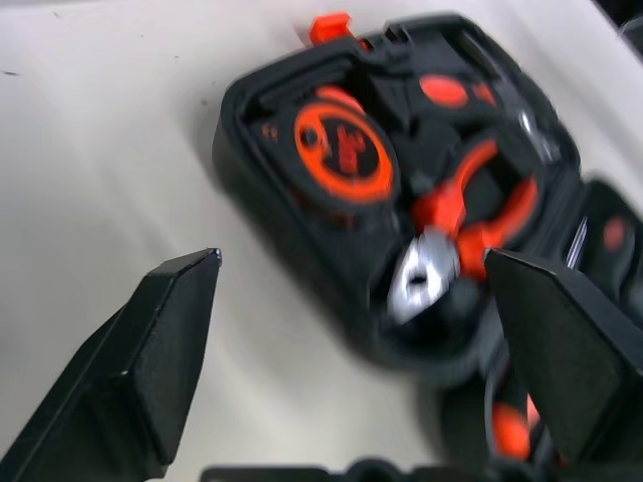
Please compute the straight-line distance between the spot at pixel x=619, y=41 and the spot at pixel x=625, y=143. Answer in cm. Tell me briefly. approx 21.4 cm
Please compute the straight-line distance between the spot at pixel x=142, y=192 and the spot at pixel x=475, y=190. Answer in cm. Tell me briefly. approx 15.5 cm
Please compute the straight-line distance between the spot at pixel x=141, y=334 and the spot at pixel x=205, y=121. Answer in cm. Tell me briefly. approx 11.7 cm
what is the distance from camera to the spot at pixel x=475, y=190 minus the distance to the spot at pixel x=141, y=334
Answer in cm. Answer in a sentence. Depth difference is 13.9 cm.
What's farther from the viewpoint: the spot at pixel x=619, y=41 or the spot at pixel x=328, y=17? Answer in a sentence. The spot at pixel x=619, y=41 is more distant.
How far does the spot at pixel x=625, y=143 lie from the point of view of this shot, in cm? Answer in a sentence. It's about 37.0 cm away.
Does the camera see the spot at pixel x=142, y=192 from a shorter distance than the spot at pixel x=205, y=121? Yep.
